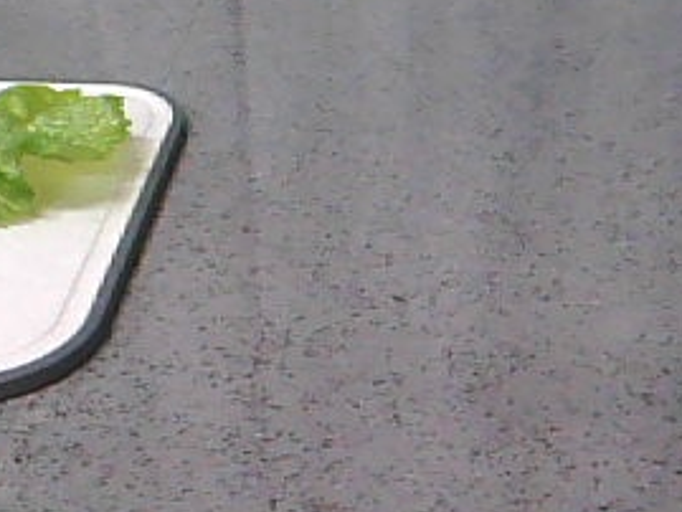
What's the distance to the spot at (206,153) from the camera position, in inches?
around 22.5 in
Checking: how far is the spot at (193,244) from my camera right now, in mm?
around 502 mm
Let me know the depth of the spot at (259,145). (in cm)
around 57.8 cm
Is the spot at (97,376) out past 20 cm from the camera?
yes
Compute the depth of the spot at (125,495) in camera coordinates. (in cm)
around 37.5 cm
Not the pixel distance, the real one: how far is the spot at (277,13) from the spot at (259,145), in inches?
around 6.5 in
